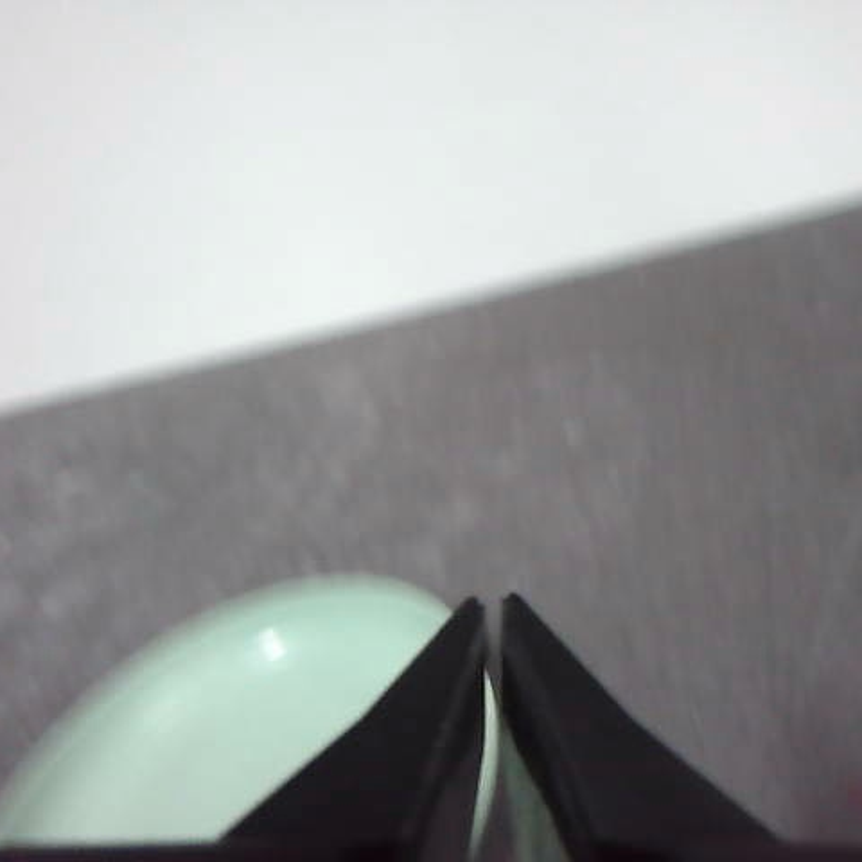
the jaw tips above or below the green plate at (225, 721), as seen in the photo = Above
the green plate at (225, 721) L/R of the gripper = Left
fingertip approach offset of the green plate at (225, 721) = 7.1 in
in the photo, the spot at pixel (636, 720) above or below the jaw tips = Below
